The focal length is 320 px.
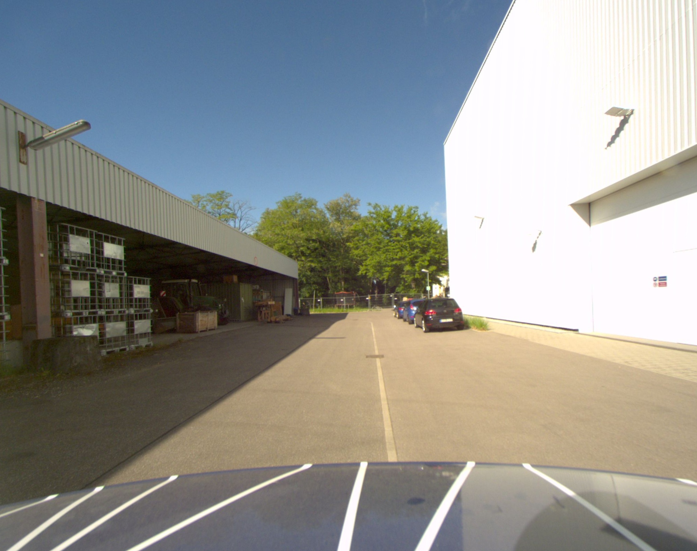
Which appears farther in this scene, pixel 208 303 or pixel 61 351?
pixel 208 303

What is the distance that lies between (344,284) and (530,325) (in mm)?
42954

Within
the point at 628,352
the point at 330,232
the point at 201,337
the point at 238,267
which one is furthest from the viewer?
the point at 330,232

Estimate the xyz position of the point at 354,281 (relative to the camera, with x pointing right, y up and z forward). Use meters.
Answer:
(1.17, -1.05, 54.94)

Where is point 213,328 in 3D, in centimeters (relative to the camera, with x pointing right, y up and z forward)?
(-698, -278, 1677)

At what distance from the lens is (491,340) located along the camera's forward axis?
10516 mm

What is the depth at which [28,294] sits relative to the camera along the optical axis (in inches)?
295

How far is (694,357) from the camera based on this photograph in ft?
20.9

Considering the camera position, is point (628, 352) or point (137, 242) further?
point (137, 242)

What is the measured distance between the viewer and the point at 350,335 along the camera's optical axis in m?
14.9

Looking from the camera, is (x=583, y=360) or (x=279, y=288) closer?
(x=583, y=360)

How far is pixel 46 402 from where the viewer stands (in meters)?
5.50

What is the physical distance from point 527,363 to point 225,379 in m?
6.76

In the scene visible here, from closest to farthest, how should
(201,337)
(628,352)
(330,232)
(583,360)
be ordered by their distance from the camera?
1. (583,360)
2. (628,352)
3. (201,337)
4. (330,232)

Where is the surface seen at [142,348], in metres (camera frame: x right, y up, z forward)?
(-6.65, -2.39, 10.50)

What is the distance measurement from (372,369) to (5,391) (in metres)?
7.23

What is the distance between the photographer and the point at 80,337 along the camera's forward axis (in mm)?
8342

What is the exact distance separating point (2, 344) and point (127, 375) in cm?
346

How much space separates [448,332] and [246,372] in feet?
31.2

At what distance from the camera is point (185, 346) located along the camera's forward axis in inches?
471

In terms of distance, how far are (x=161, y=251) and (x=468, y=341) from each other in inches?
698

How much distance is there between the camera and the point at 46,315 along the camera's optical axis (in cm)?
758

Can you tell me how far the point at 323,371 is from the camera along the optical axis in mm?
7467
